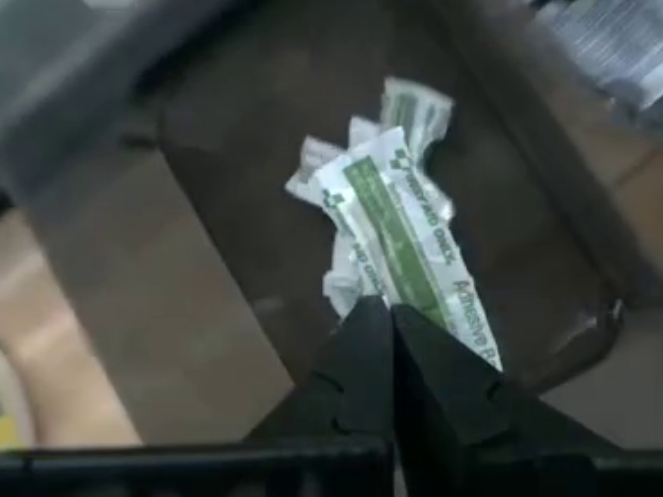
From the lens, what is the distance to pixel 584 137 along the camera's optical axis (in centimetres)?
19.7

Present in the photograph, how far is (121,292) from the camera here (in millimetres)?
254

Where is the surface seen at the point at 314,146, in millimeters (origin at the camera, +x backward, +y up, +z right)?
(-215, 38, -6)

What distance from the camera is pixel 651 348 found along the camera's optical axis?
0.647 feet

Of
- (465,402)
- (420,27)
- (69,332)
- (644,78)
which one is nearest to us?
(465,402)

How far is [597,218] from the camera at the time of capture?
198mm

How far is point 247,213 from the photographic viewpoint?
0.23m

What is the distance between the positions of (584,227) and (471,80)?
6.6 centimetres

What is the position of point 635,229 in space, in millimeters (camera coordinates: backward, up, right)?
(-195, 6, 103)

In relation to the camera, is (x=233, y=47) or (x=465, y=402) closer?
(x=465, y=402)

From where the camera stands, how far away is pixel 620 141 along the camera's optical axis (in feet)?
0.64

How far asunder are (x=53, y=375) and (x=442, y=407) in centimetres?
24.5

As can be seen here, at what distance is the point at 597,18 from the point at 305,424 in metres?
0.18

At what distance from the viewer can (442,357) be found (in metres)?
0.08

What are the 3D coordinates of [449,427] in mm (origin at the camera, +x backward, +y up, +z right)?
(-67, -20, 13)

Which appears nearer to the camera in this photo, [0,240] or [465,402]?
[465,402]

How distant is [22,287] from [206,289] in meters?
0.10

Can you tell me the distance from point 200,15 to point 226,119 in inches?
1.61

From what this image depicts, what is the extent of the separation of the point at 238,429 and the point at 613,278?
0.15 m

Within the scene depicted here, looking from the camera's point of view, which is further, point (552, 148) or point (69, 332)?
point (69, 332)

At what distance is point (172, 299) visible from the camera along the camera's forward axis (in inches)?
9.72

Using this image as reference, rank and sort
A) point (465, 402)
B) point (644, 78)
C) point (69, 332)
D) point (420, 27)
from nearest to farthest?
1. point (465, 402)
2. point (644, 78)
3. point (420, 27)
4. point (69, 332)

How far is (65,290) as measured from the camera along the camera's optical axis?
0.26 metres
